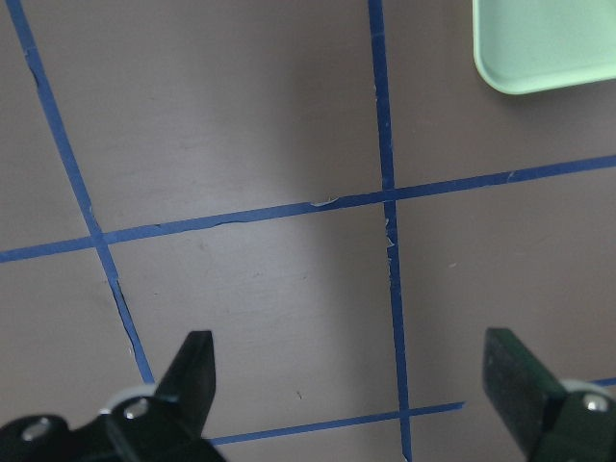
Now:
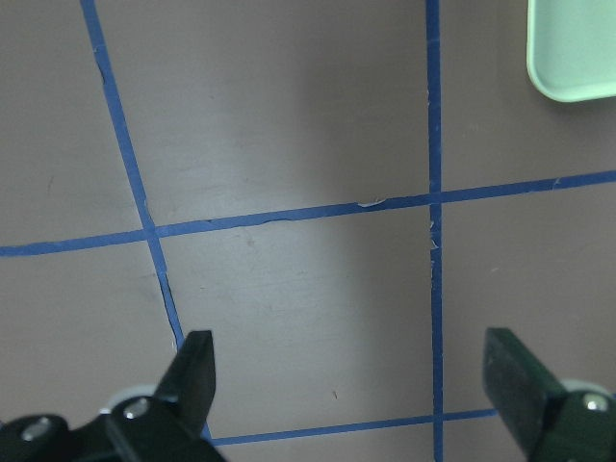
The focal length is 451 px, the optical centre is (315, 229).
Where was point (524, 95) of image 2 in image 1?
[473, 88]
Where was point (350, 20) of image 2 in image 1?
[291, 15]
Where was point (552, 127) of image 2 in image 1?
[504, 120]
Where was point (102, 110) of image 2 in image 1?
[38, 115]
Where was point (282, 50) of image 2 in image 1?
[222, 48]
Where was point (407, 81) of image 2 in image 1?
[353, 77]
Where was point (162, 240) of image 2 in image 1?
[111, 246]
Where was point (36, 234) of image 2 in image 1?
out of view
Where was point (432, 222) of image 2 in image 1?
[387, 220]
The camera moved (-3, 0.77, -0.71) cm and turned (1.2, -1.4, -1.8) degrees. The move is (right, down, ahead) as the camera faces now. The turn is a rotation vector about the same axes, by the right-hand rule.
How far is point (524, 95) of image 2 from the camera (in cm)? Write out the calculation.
Same point in image 1: (473, 88)
Lens distortion: small
Corrected for the turn = (473, 88) rotated by (-1.2, 1.4, 1.8) degrees = (489, 102)
Parallax in x = 489 - 524 = -35 px
Pixels from centre = 489 - 315 = 174 px
Depth = (focal length * move right - pixels from centre * move ahead) / parallax = (451 * (-3) - 174 * (-0.71)) / (-35) = (-1353 - (-123.54)) / (-35) = -1229.46 / (-35) = 35.1 cm
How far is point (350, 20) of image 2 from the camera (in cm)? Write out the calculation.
Same point in image 1: (291, 15)
Lens distortion: small
Corrected for the turn = (291, 15) rotated by (-1.2, 1.4, 1.8) degrees = (309, 26)
Parallax in x = 309 - 350 = -41 px
Pixels from centre = 309 - 315 = -6 px
Depth = (focal length * move right - pixels from centre * move ahead) / parallax = (451 * (-3) - (-6) * (-0.71)) / (-41) = (-1353 - 4.26) / (-41) = -1357.26 / (-41) = 33.1 cm
